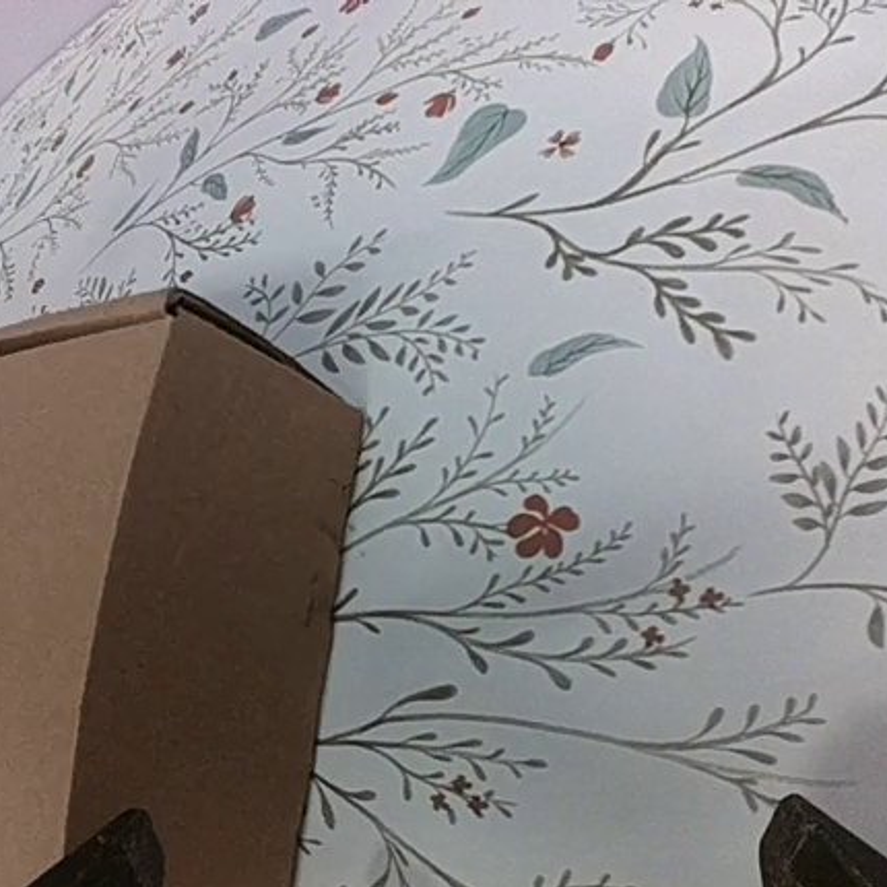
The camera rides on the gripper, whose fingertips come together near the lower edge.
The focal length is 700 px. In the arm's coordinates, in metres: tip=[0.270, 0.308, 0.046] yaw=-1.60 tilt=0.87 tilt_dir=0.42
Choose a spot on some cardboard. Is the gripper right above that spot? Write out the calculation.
Cardboard: pixel (81, 630)
Where the gripper would land: (548, 819)
Gap right in the image ≈ -0.058 m
Gap up in the image ≈ 0.033 m
Image right, in the arm's axes = (cos(yaw), sin(yaw)) = (cos(-1.60), sin(-1.60)) = (-0.029, -1.000)
Image up, in the arm's axes = (-sin(yaw), cos(yaw)) = (1.000, -0.029)
Move = gap right × image right + gap up × image up = -0.058 × (-0.029, -1.000) + 0.033 × (1.000, -0.029) = (0.035, 0.057) m
New position = tip + move = (0.270, 0.308) + (0.035, 0.057) = (0.305, 0.365) m
Distance to move = √(0.035² + 0.057²) = 0.067 m
Lined up (within 0.02 m)? 0.067 ≥ 0.02, so no
